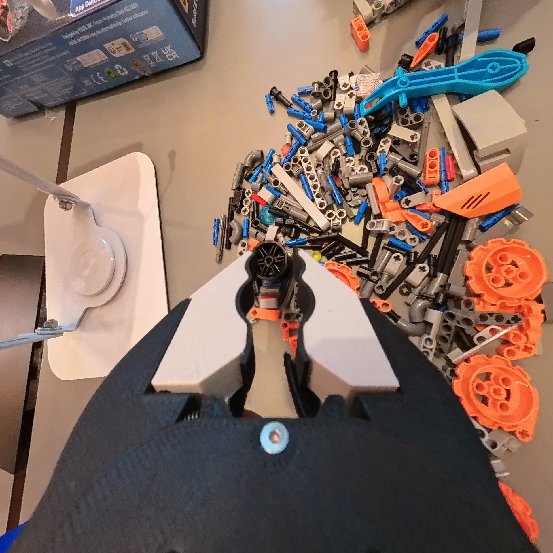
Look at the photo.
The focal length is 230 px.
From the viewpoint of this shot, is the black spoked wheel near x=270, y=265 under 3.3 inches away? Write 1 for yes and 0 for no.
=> 0
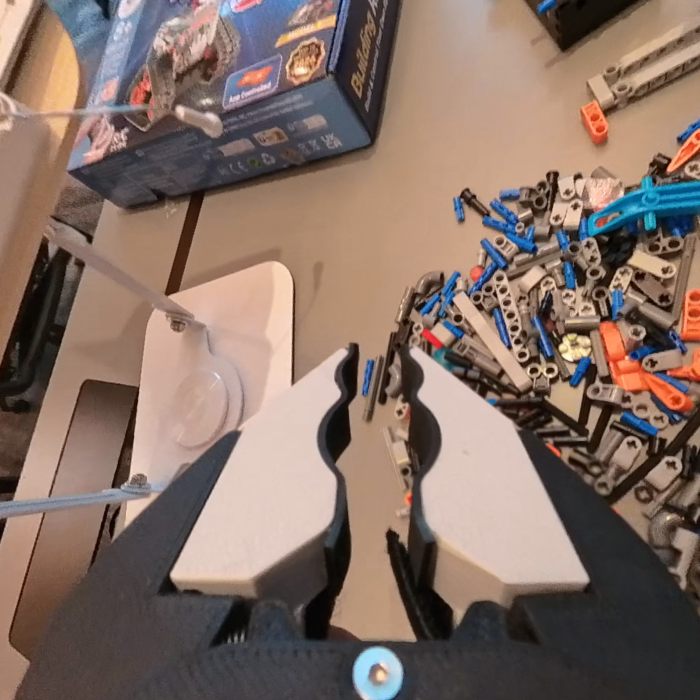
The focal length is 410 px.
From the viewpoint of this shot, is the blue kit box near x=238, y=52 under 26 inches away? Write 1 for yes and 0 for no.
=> 1
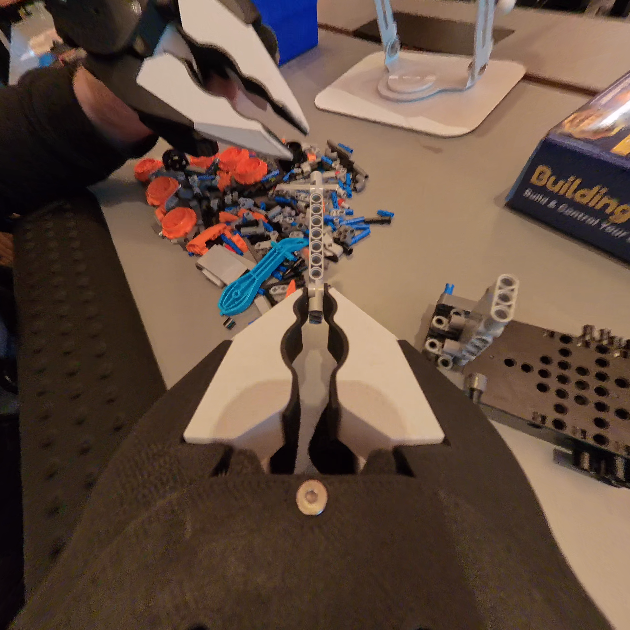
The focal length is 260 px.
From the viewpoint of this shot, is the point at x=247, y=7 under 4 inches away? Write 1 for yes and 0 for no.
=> 0
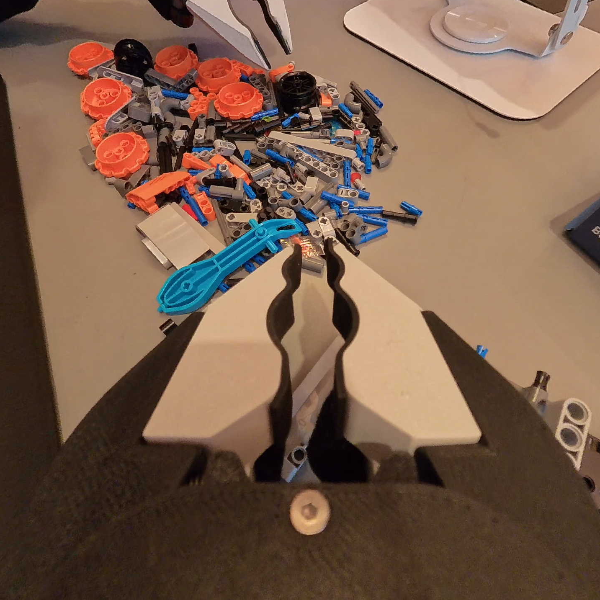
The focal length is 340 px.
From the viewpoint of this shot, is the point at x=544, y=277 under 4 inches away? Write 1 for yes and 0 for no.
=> 0
